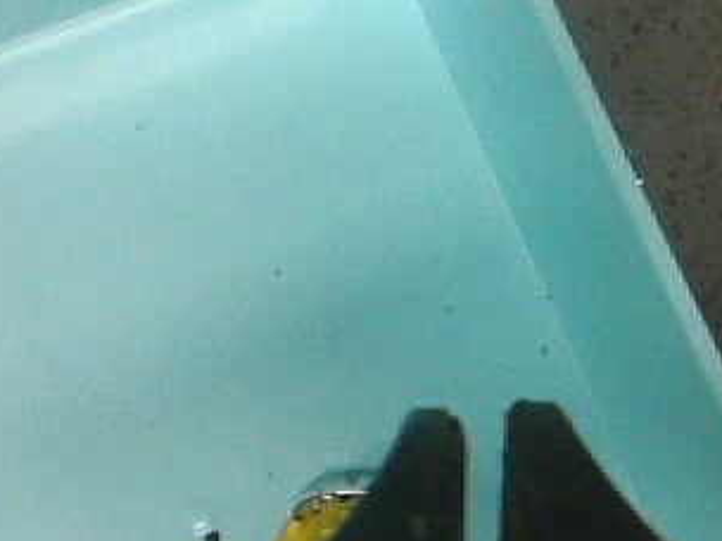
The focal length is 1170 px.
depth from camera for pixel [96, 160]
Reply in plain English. Roughly 13.1 inches.
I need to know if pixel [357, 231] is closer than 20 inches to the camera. yes
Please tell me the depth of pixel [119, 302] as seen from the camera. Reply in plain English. Estimated at 12.8 inches.
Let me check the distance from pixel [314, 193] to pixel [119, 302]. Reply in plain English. Around 2.3 inches.
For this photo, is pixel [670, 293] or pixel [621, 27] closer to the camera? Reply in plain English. I'd say pixel [670, 293].
